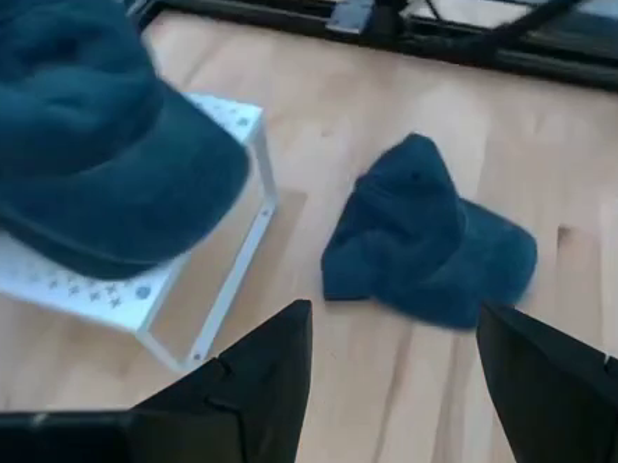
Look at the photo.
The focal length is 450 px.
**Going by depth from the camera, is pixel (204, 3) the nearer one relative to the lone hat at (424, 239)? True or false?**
false

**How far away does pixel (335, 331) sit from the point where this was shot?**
roughly 43.6 cm

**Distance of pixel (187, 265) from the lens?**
roughly 48.7 cm

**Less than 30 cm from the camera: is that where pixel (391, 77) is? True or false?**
false

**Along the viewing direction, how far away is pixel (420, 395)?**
roughly 39.6 cm

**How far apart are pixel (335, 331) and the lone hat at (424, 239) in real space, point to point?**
roughly 12.4 cm

